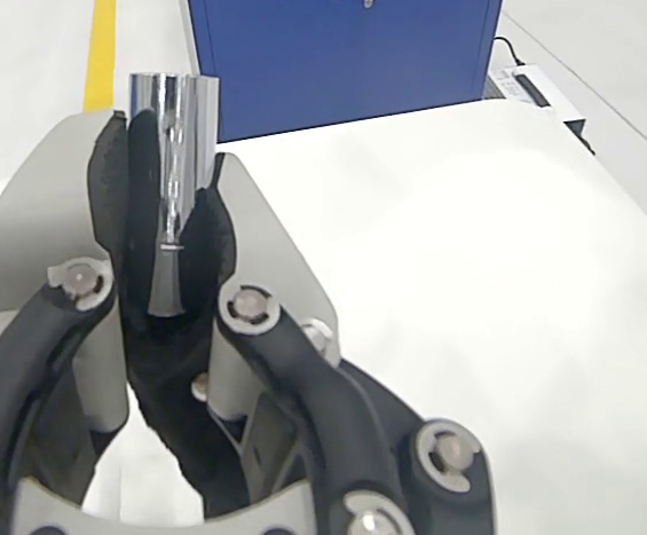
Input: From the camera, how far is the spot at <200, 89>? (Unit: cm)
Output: Approx. 10.1 cm.
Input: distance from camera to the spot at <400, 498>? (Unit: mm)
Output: Approx. 74 mm.
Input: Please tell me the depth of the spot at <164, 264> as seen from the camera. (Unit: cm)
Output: Approx. 10.4 cm.
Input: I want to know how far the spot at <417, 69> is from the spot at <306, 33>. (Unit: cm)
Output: Approx. 26.9 cm.
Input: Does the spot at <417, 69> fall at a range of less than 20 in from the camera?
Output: No.
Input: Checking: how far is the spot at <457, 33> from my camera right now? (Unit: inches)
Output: Approx. 45.4 in.
